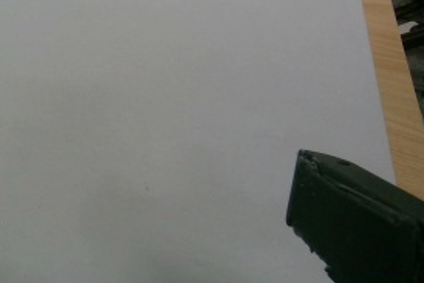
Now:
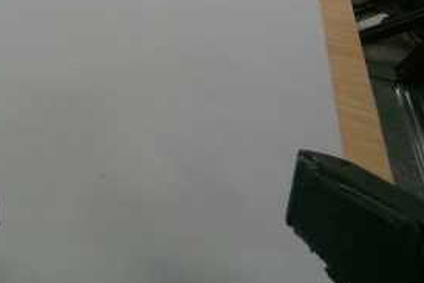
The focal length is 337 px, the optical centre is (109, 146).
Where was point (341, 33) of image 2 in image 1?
[385, 46]
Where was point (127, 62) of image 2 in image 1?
[171, 72]
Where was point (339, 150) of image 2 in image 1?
[390, 170]
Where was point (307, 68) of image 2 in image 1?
[353, 83]
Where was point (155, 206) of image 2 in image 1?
[203, 221]
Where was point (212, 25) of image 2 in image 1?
[255, 36]
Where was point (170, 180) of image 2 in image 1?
[217, 195]
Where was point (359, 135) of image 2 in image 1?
[407, 153]
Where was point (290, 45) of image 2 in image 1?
[335, 59]
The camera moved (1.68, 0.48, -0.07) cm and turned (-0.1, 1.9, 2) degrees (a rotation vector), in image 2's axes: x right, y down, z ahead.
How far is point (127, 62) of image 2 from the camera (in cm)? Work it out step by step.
Match in image 1: (171, 72)
Lens distortion: small
Corrected for the turn = (171, 72) rotated by (0.1, -1.9, -2) degrees = (157, 70)
Disparity in x = 157 - 127 = 30 px
Pixels from centre = 157 - 109 = 48 px
Depth = (focal length × move right - pixels from centre × move ahead) / disparity = (337 × 1.68 - 48 × (-0.07)) / 30 = (566.16 - (-3.36)) / 30 = 569.52 / 30 = 19.0 cm
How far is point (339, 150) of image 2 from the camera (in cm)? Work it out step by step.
Match in image 1: (390, 170)
Lens distortion: small
Corrected for the turn = (390, 170) rotated by (0.1, -1.9, -2) degrees = (372, 159)
Disparity in x = 372 - 339 = 33 px
Pixels from centre = 372 - 109 = 263 px
Depth = (focal length × move right - pixels from centre × move ahead) / disparity = (337 × 1.68 - 263 × (-0.07)) / 33 = (566.16 - (-18.41)) / 33 = 584.57 / 33 = 17.7 cm
